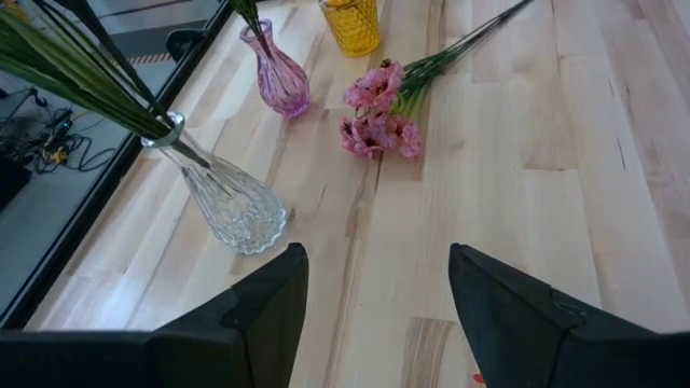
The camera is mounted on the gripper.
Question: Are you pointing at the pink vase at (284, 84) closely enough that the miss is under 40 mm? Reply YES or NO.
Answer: NO.

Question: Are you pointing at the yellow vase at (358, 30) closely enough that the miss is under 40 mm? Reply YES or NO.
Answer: NO.

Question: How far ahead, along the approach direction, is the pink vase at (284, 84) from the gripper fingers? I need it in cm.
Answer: 32.9

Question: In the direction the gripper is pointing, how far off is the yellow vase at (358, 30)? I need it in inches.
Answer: 15.9

